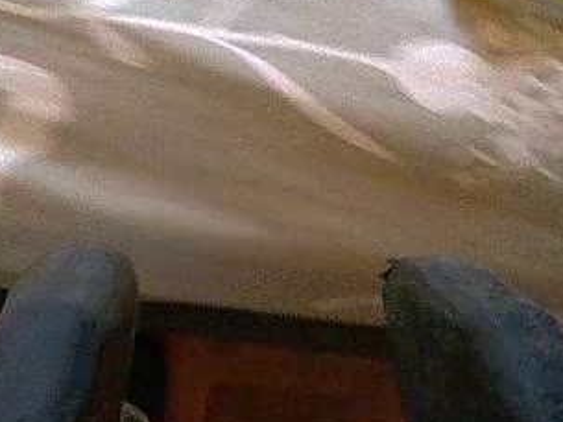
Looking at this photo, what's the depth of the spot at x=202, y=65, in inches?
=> About 8.9 inches.
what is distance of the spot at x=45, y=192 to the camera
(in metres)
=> About 0.242 metres.
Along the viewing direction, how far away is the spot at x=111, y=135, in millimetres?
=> About 234 millimetres.
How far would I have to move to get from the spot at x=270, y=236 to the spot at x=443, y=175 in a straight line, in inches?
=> About 2.4 inches.
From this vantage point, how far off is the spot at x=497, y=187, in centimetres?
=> About 24.4 centimetres.
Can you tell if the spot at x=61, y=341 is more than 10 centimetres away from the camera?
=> No.
